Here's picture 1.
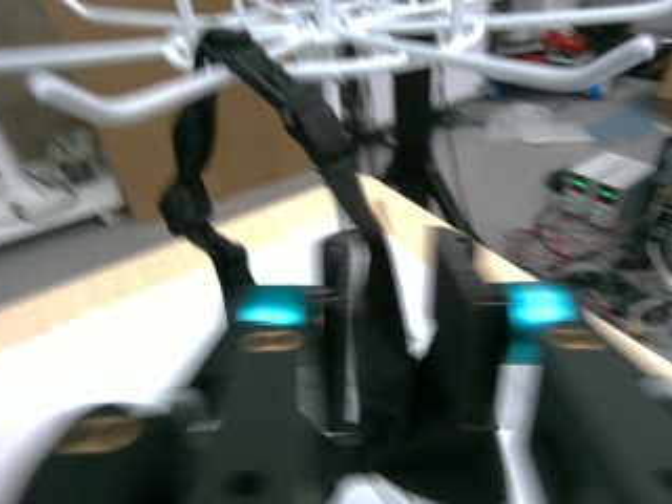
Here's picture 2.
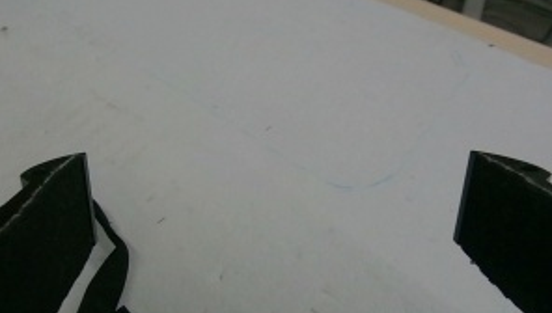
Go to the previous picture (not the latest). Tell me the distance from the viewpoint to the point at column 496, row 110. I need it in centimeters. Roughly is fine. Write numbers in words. two hundred forty-five centimetres
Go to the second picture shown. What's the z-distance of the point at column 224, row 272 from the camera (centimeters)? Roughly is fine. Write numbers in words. nineteen centimetres
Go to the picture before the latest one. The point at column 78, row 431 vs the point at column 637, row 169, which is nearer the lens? the point at column 78, row 431
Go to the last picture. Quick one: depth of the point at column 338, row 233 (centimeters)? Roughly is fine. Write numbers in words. twenty-one centimetres
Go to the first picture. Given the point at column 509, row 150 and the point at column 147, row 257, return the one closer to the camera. the point at column 147, row 257
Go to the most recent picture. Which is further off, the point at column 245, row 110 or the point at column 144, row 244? the point at column 245, row 110
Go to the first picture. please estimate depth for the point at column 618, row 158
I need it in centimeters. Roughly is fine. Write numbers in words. one hundred fifty-three centimetres
